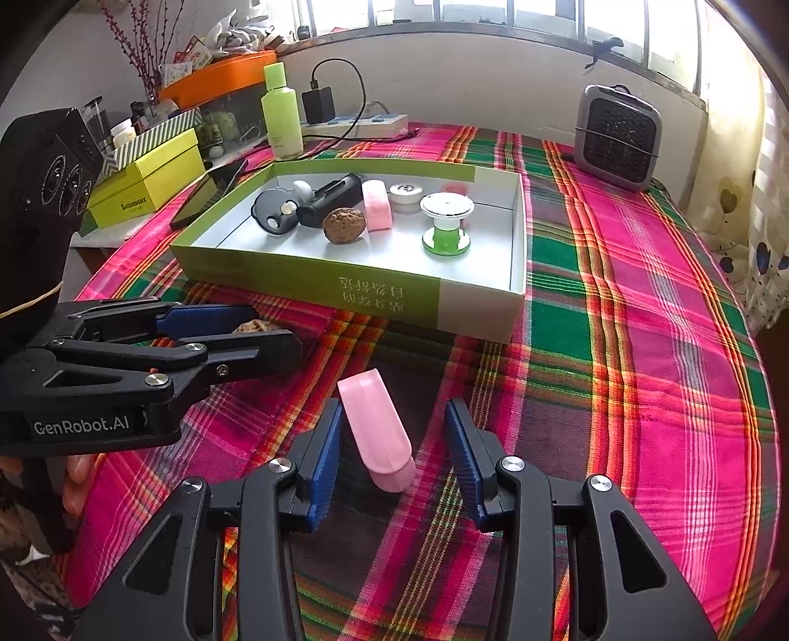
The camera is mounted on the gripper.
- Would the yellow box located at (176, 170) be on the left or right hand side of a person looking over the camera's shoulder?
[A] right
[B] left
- B
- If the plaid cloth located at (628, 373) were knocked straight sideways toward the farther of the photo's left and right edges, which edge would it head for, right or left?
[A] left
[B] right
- A
